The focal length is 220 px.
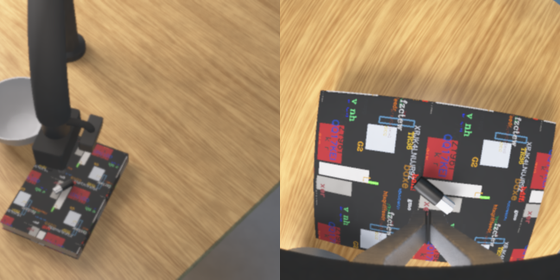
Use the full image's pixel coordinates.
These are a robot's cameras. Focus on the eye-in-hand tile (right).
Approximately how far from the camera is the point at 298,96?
9.37 inches

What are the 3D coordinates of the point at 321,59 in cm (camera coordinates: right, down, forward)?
(-11.8, -9.5, 23.3)

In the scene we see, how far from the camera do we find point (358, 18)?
0.23 m

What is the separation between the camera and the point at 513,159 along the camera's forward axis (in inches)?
7.89

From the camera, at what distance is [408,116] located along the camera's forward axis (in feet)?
0.67

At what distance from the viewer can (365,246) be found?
0.712ft

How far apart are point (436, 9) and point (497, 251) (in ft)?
0.91

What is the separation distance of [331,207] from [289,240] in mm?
125

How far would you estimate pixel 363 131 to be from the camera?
8.12 inches

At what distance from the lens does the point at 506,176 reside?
202mm

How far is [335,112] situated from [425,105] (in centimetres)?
8.8

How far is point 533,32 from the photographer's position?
0.22 meters

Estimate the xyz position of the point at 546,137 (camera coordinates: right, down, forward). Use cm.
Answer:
(12.7, -0.2, 19.6)
